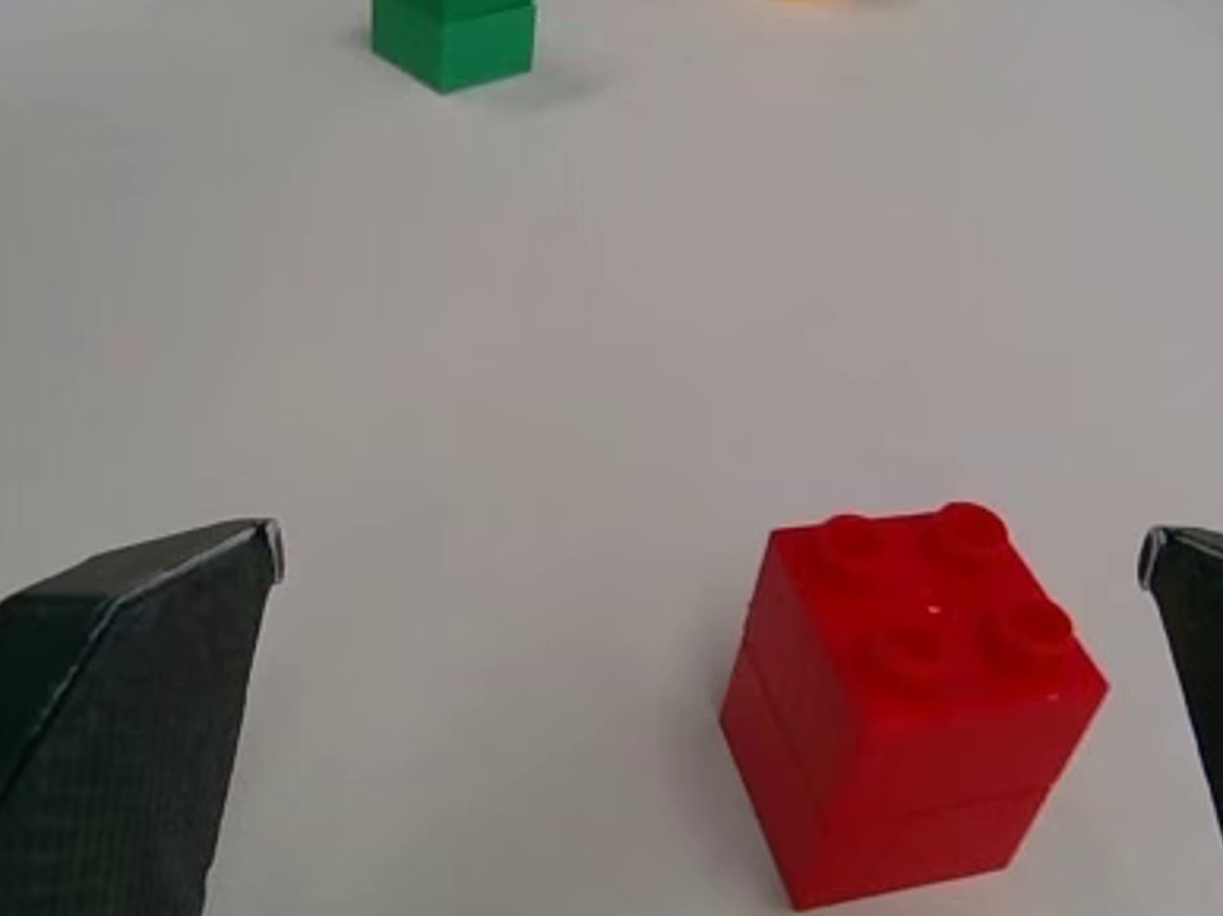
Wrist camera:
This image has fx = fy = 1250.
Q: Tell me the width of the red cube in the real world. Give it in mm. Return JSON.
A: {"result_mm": 50}
